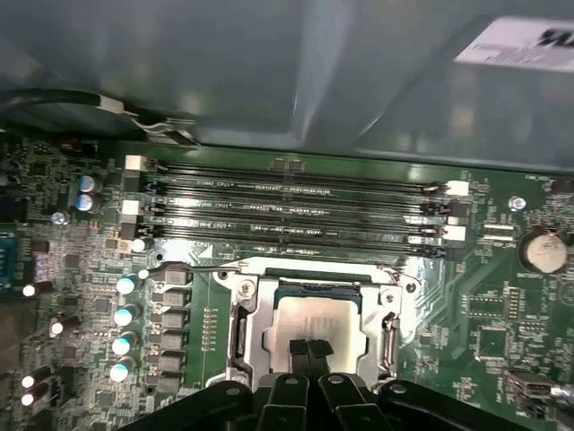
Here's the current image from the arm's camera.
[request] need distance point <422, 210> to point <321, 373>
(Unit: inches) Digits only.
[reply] 3.8
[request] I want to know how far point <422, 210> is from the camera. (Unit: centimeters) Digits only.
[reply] 17.6
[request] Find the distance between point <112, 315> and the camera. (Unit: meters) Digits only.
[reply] 0.175
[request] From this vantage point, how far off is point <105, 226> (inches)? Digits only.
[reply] 6.9
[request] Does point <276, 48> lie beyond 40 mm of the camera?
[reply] Yes.
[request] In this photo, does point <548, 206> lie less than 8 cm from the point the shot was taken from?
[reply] No.
